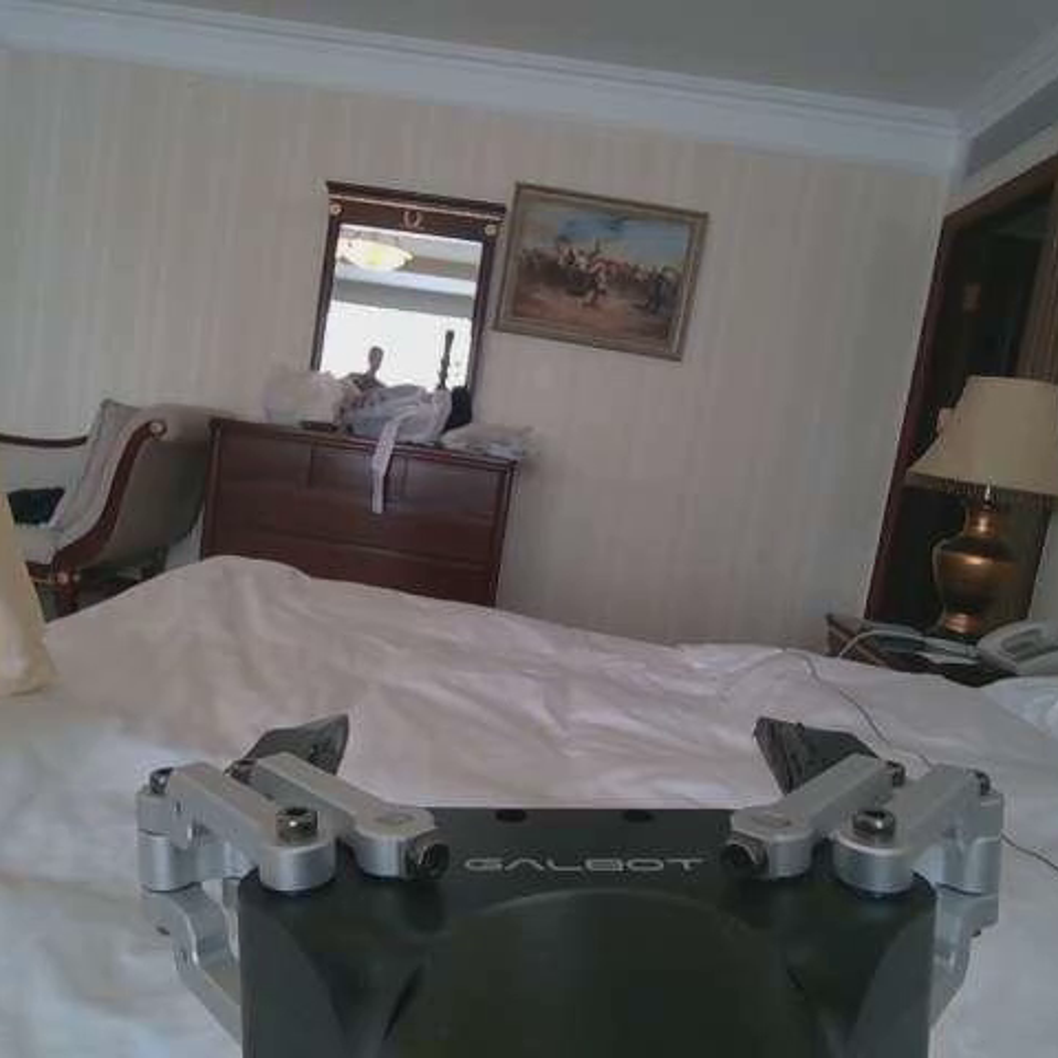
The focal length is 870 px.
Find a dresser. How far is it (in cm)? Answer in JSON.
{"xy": [289, 490], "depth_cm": 330.4}
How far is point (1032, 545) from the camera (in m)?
2.490
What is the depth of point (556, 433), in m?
3.733
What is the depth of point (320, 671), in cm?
123.2
